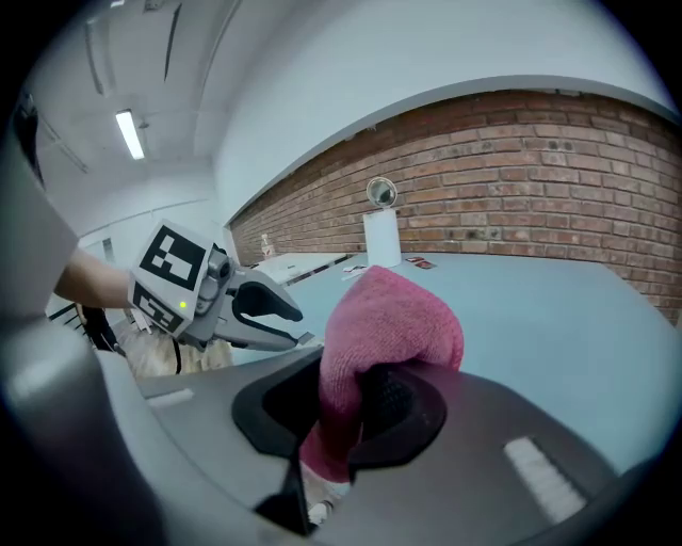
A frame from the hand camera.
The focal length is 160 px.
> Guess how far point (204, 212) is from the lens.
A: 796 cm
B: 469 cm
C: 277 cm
C
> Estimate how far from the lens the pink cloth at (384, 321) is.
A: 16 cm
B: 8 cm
B
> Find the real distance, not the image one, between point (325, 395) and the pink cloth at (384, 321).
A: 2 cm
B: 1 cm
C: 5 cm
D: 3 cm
C
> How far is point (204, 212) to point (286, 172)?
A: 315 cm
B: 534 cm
A
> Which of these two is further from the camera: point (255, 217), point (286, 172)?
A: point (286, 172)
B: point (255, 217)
B
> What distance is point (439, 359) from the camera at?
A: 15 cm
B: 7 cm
B
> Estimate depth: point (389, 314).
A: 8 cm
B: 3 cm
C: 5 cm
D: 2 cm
A
